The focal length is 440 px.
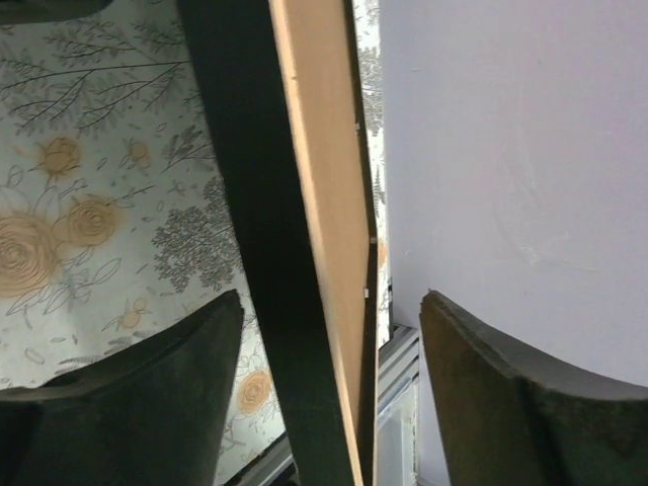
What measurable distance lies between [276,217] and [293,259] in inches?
0.48

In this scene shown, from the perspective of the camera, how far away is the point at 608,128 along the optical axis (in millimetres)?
425

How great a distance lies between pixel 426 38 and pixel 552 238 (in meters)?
0.27

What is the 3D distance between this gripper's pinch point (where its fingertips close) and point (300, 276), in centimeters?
3.8

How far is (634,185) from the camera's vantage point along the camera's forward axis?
0.43 metres

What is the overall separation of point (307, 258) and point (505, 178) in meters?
0.45

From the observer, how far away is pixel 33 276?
233 millimetres

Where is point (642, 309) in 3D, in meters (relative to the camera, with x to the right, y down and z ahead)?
(0.341, 0.071, 0.457)

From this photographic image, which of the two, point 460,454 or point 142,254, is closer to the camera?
point 460,454

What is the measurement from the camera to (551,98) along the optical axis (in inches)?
17.54

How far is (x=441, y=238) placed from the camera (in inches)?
22.45

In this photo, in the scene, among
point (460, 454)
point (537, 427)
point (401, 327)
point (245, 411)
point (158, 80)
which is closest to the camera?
point (537, 427)

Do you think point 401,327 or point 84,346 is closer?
point 84,346

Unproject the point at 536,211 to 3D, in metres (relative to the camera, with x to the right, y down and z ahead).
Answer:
(0.241, -0.036, 0.490)

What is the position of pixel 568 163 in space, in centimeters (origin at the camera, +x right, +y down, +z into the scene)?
(25.9, -8.4, 45.5)

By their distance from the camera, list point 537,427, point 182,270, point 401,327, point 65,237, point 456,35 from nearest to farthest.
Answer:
point 537,427
point 65,237
point 182,270
point 456,35
point 401,327

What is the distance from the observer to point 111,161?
257 millimetres

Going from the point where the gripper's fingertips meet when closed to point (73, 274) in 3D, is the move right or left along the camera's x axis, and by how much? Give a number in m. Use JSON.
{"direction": "left", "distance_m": 0.144}

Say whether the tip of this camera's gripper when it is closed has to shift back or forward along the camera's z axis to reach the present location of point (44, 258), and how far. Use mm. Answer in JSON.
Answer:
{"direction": "forward", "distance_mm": 86}

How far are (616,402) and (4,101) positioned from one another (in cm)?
26.4

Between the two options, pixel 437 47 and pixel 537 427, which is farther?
pixel 437 47

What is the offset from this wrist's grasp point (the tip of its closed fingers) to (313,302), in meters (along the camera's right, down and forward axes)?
(-0.005, -0.004, -0.031)

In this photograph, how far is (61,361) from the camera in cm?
24.9

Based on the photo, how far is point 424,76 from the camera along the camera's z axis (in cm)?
51.3

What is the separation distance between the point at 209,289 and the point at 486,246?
0.36 meters

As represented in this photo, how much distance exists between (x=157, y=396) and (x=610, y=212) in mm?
496

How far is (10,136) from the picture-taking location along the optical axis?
21.7 centimetres
